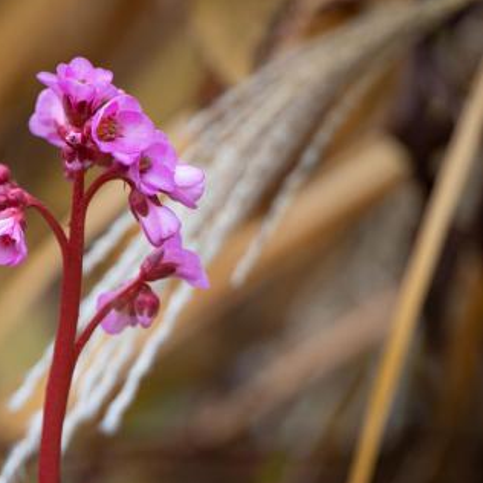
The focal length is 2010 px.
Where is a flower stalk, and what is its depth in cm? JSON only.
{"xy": [135, 303], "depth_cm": 63.7}
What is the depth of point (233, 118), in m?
0.926
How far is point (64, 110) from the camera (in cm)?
59.9
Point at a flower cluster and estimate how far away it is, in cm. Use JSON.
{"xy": [115, 155], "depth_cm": 57.9}
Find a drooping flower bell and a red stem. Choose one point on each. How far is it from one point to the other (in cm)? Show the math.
Drooping flower bell: at (129, 307), depth ≈ 63.9 cm
Red stem: at (51, 474), depth ≈ 60.9 cm
Offset across the image ≈ 5.5 cm
Depth offset = 63.9 − 60.9 = 3.0 cm
Straight-line distance = √(offset across the image² + depth offset²) = √(5.5² + 3.0²) = 6.3 cm
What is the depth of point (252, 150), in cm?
91.8
